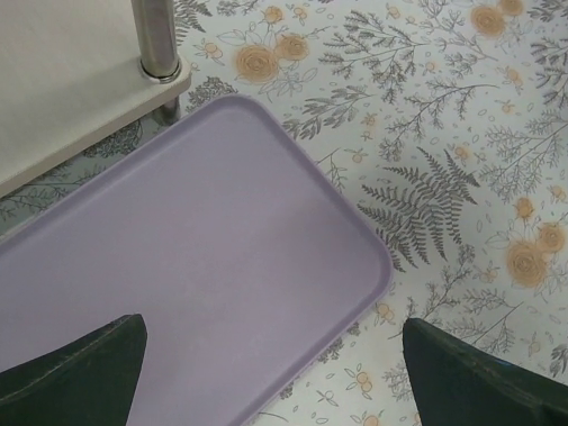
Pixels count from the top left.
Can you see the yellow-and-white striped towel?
no
How far does the hand have to reach forward to get level with the lilac tray @ [174, 281] in mm?
Something like 136 millimetres.
